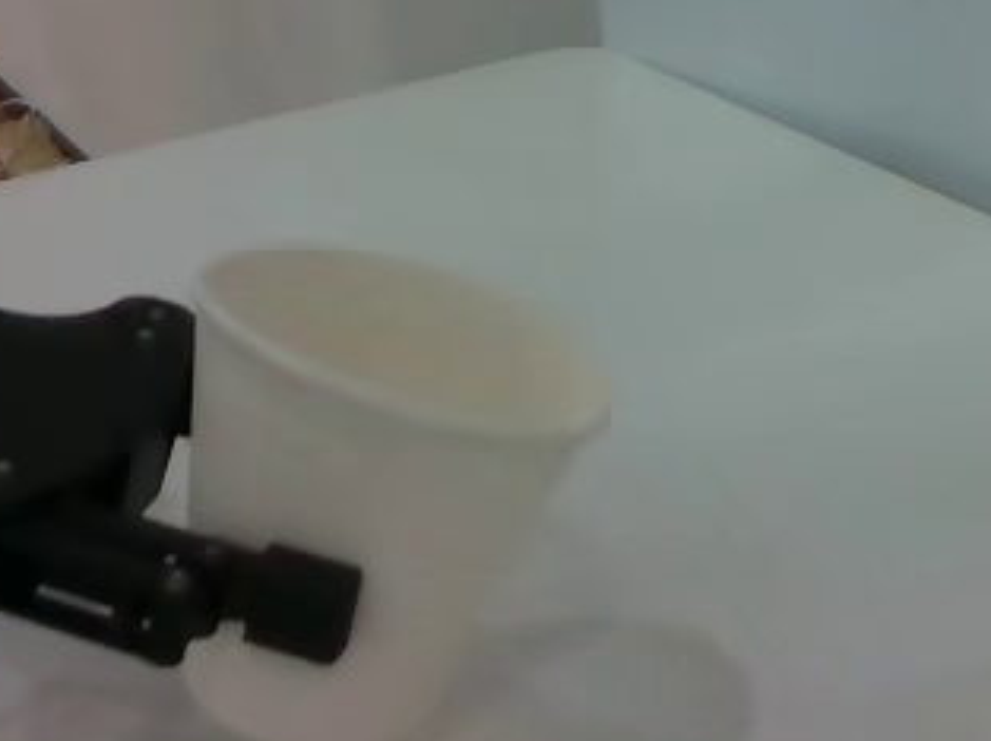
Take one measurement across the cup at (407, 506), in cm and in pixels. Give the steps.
True span ≈ 6.3 cm
Edge pixels: (192, 494), (539, 514)
Span in pixels = √((539 - 192)² + (514 - 494)²) = 348 px
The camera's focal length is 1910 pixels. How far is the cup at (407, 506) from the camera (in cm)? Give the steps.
Depth = focal length · true span / span in pixels = 1910 · 6.3 / 348 = 34.6 cm
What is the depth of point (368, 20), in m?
1.297
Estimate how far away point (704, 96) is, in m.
0.769
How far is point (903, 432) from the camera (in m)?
0.507
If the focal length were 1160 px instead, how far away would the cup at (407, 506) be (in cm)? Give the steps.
Depth = focal length · true span / span in pixels = 1160 · 6.3 / 348 = 21.0 cm
